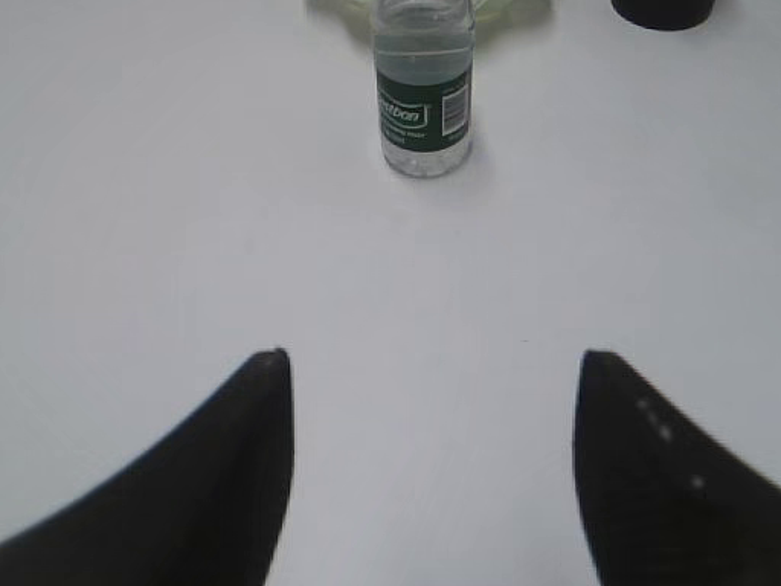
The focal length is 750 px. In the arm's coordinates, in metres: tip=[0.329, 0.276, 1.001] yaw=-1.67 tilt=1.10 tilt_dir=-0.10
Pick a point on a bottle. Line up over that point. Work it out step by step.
Bottle: pixel (423, 23)
Where the gripper would land: below the picture
Error right in the picture ≈ -0.001 m
Error up in the picture ≈ 0.280 m
Picture right, in the arm's axes = (cos(yaw), sin(yaw)) = (cos(-1.67), sin(-1.67)) = (-0.099, -0.995)
Picture up, in the arm's axes = (-sin(yaw), cos(yaw)) = (0.995, -0.099)
Move = error right × picture right + error up × picture up = -0.001 × (-0.099, -0.995) + 0.280 × (0.995, -0.099) = (0.279, -0.027) m
New position = tip + move = (0.329, 0.276) + (0.279, -0.027) = (0.608, 0.249) m
Length of the move = √(0.279² + (-0.027)²) = 0.280 m
Lined up already (within 0.02 m)? 0.280 ≥ 0.02, so no
